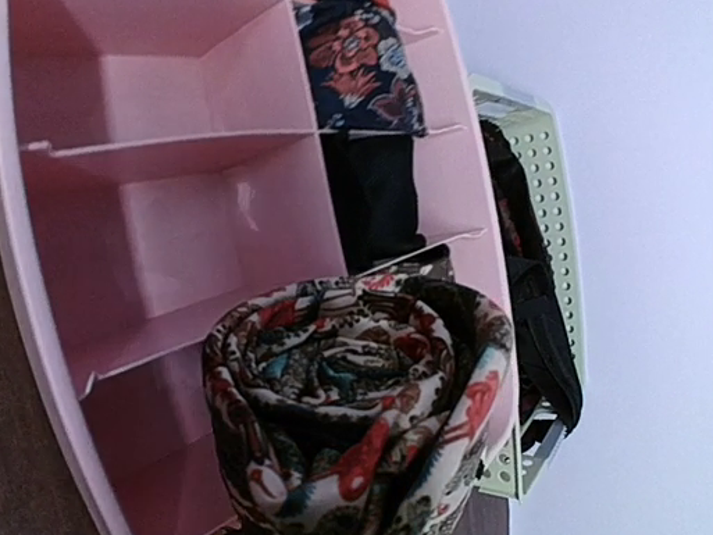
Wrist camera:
### I want to know how far point <352, 17> is from the camera. [mm] Leave out the unit.
189

### So how far away from us is point <641, 293> in this picture (mm)? Leave out the unit.
396

### Compare point <213, 116> with point <588, 320>: which one is closer to the camera?
point <213, 116>

### What's the distance to point <49, 484> from the camera position (mm)? Leave out the unit.
143

### Looking at this photo, what's the depth of point <703, 335> (mm)? Leave out the unit.
362

### the camera and point <574, 110> more than 700mm apart?
no

### Please give distance of point <49, 484> from point <588, 320>. [mm] Leave out the unit.
457

